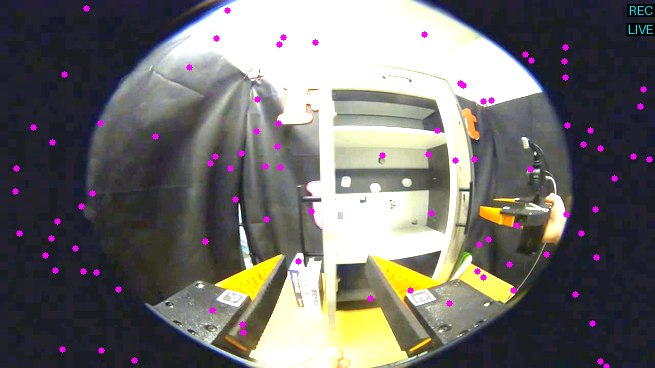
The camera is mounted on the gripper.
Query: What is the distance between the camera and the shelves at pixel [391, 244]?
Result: 53.9 centimeters
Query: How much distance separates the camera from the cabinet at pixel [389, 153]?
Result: 70.4 centimeters
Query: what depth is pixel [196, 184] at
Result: 41.1 centimeters
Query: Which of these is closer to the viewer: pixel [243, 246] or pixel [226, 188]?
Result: pixel [226, 188]
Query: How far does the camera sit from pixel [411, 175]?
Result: 69.9 centimeters
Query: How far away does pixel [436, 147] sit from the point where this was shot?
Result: 60.5 centimeters
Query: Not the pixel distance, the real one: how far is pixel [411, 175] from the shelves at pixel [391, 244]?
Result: 37.5 centimeters
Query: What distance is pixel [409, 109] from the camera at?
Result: 56.5 centimeters
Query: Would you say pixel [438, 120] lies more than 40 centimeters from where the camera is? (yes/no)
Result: yes
